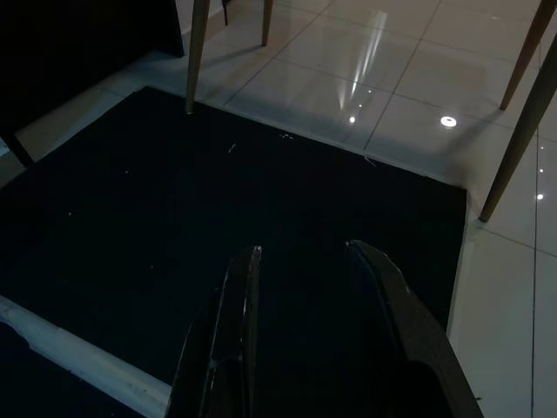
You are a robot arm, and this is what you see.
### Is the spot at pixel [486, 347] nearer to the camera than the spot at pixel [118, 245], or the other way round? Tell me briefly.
The spot at pixel [486, 347], I think.

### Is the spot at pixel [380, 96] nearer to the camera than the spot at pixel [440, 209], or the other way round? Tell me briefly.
The spot at pixel [440, 209], I think.

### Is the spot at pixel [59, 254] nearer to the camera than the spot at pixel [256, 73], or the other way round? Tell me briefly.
The spot at pixel [59, 254], I think.

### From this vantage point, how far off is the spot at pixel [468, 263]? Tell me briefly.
The camera is 90.4 cm from the spot at pixel [468, 263].

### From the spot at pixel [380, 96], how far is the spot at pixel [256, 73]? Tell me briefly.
Close to 50.5 cm.

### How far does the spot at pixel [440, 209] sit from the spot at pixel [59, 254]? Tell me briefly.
That's roughly 102.7 cm.

